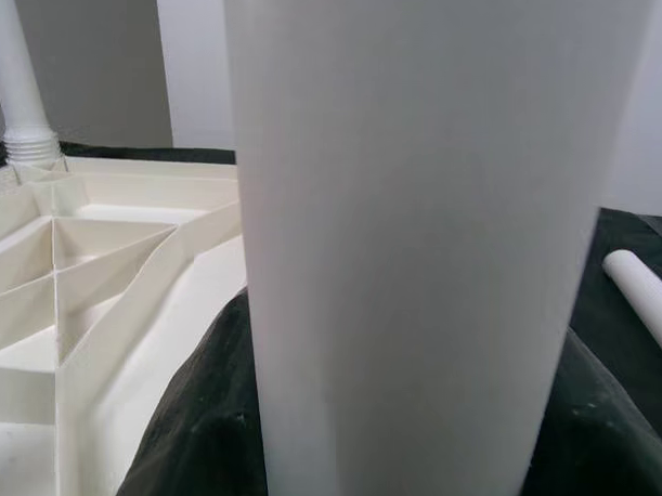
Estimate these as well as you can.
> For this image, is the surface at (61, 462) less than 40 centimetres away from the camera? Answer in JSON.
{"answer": true}
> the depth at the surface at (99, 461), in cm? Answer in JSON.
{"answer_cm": 17.5}
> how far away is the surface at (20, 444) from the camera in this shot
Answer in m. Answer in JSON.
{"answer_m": 0.178}
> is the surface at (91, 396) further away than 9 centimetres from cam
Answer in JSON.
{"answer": true}
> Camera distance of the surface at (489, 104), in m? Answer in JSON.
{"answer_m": 0.047}
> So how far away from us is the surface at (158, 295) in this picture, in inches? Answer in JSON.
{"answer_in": 11.2}
